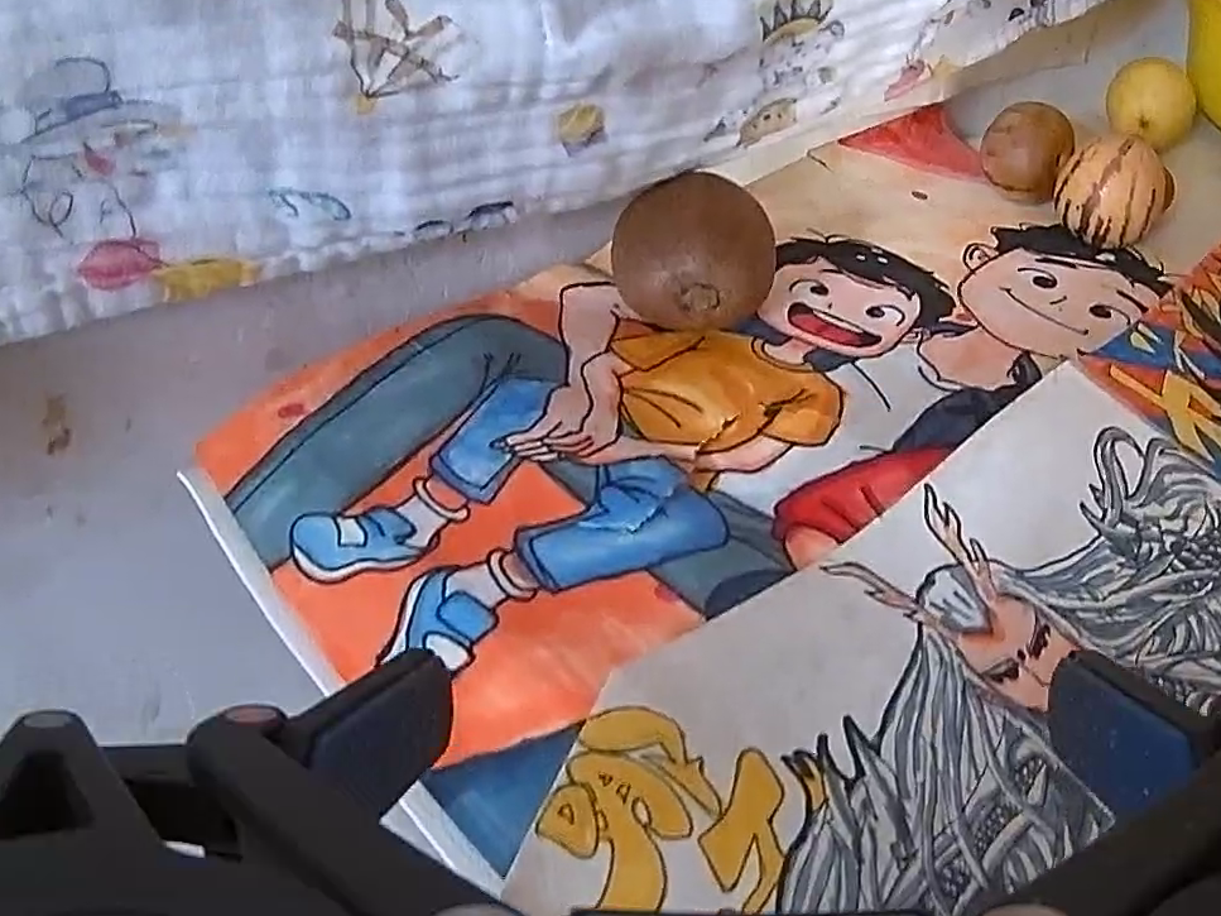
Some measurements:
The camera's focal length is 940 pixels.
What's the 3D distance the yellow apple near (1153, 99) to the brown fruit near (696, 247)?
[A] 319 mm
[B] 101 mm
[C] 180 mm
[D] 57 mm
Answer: A
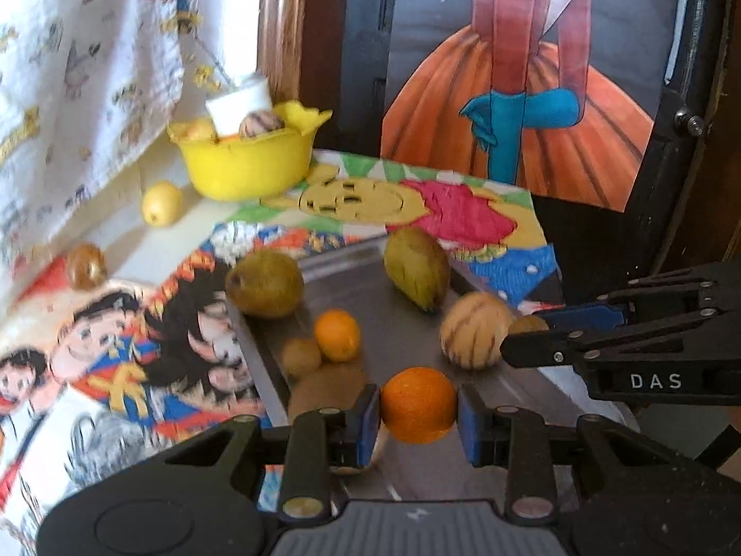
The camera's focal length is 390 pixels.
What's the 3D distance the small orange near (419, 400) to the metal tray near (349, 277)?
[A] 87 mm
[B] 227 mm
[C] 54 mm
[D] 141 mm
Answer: B
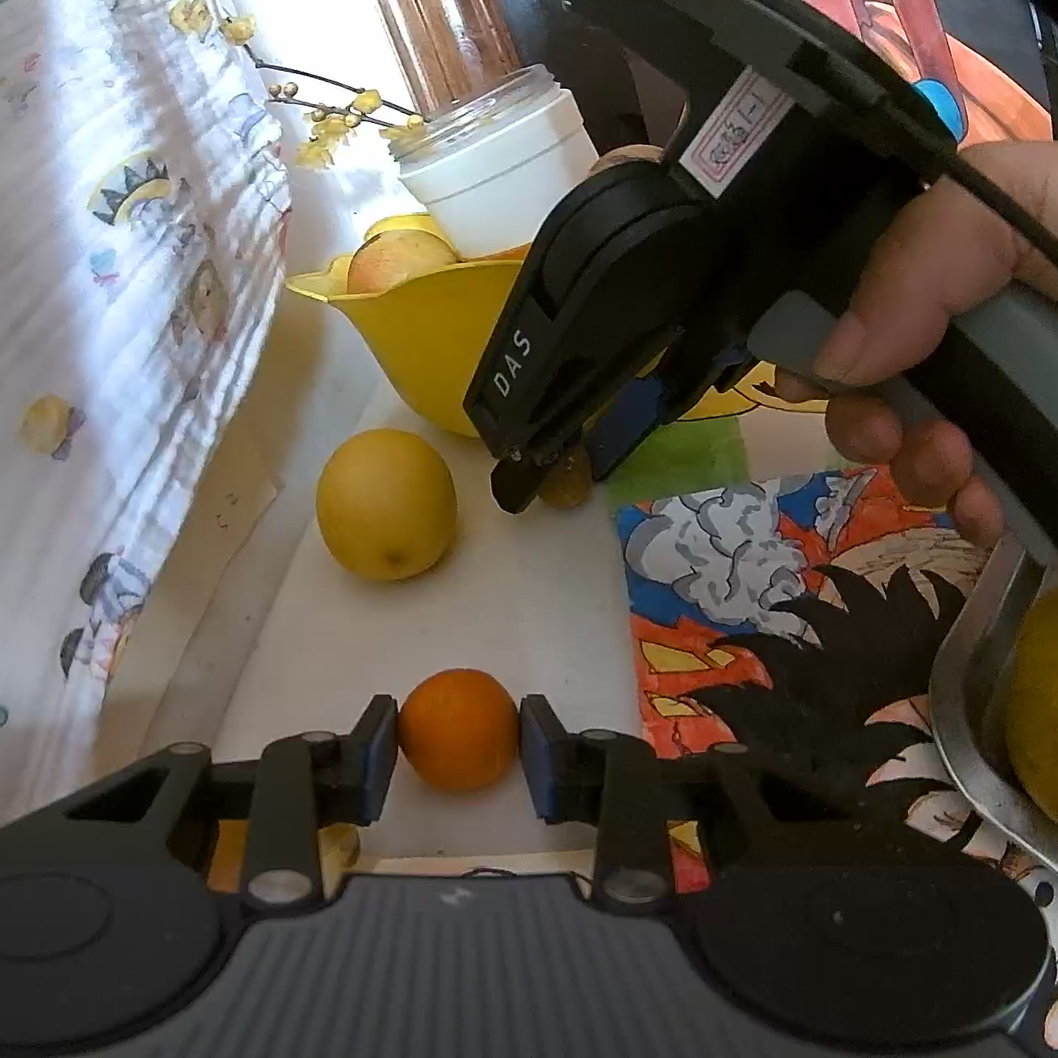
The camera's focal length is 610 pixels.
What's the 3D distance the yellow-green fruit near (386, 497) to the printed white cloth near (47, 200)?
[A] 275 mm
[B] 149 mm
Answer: B
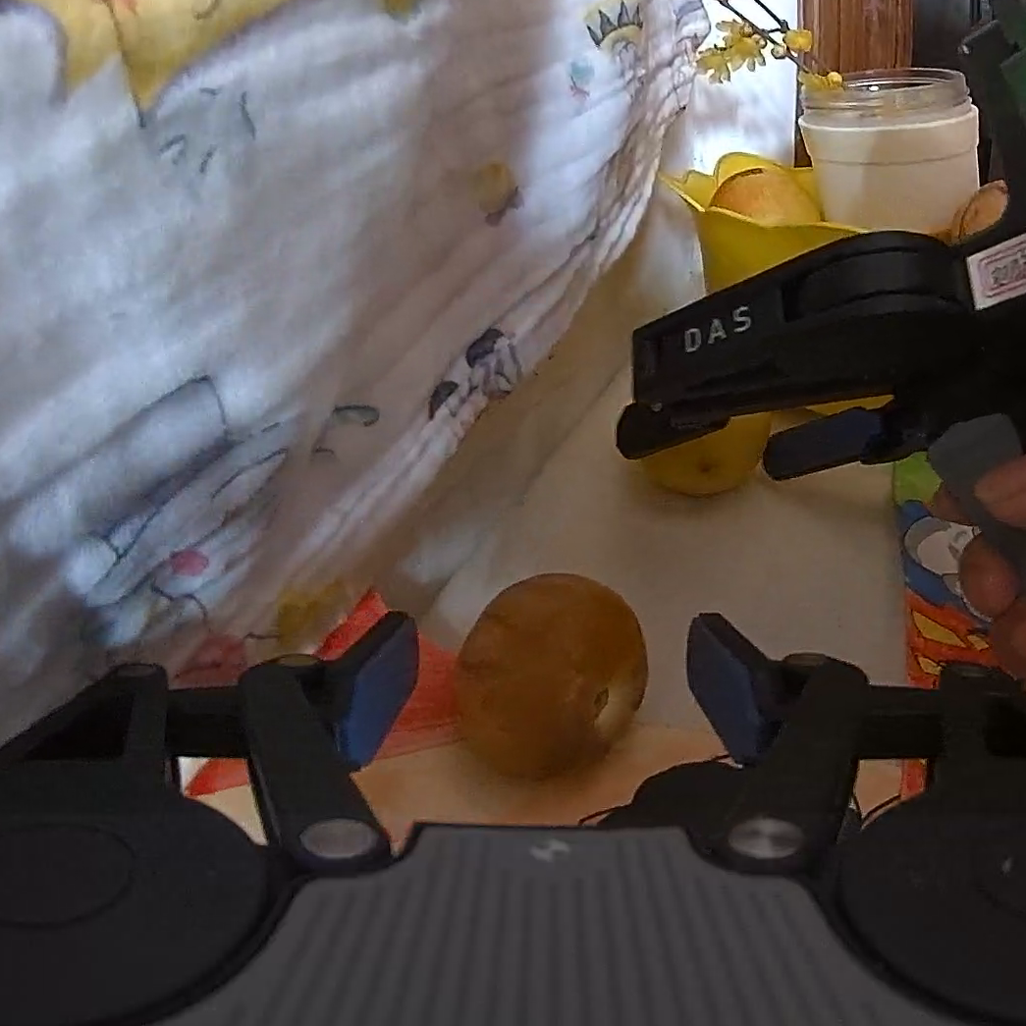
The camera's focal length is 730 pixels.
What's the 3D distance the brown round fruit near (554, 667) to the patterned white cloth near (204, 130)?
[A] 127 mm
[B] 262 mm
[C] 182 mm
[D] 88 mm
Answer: A
